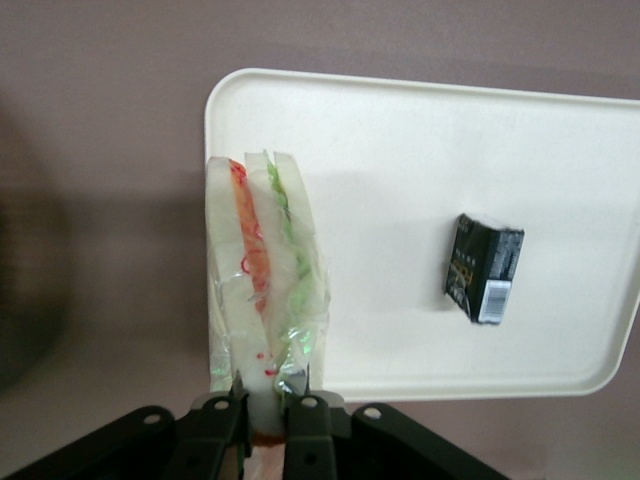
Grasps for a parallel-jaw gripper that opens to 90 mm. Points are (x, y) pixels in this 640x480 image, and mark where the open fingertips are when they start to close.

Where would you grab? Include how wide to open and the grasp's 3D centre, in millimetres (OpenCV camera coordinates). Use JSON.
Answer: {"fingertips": [[457, 314], [495, 211]], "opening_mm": 90, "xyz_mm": [124, 16, 314]}

